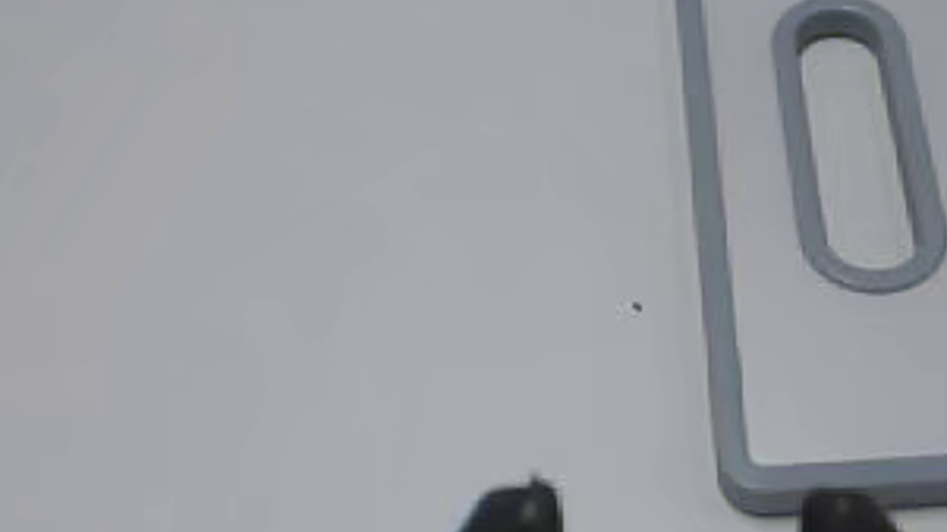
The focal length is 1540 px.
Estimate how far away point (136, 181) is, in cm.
44.1
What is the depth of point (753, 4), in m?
0.471
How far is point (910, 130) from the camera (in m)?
0.434
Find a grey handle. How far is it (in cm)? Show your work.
Position in the image: (825, 17)
Endpoints: (788, 156), (924, 133)
Size in the image = √((924 - 788)² + (156 - 133)²) = 138 px
True size ≈ 3.9 cm
Depth = focal length × true size / size in the image = 1540 × 3.9 / 138 = 43.5 cm
